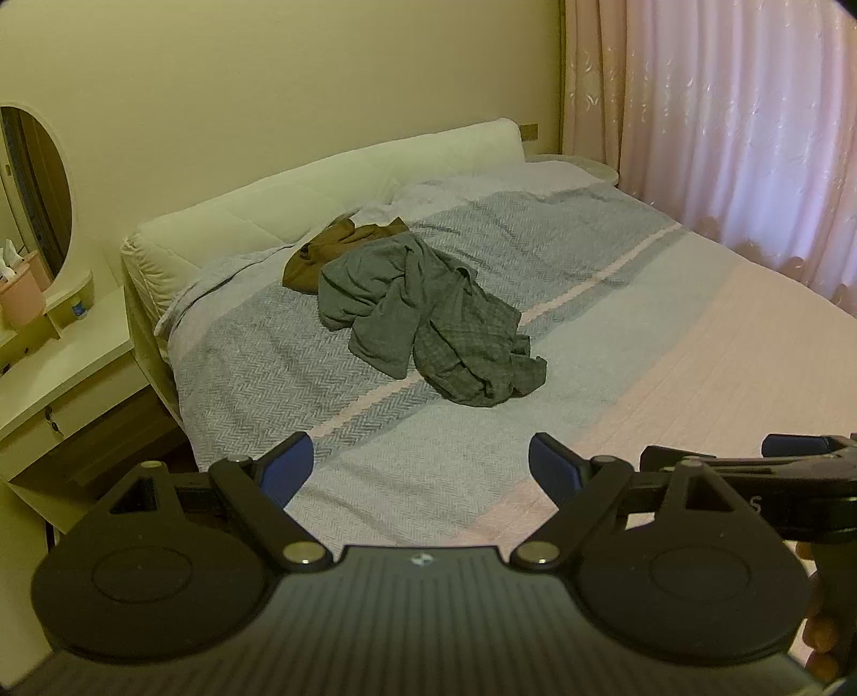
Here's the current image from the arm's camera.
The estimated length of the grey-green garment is 44 centimeters.
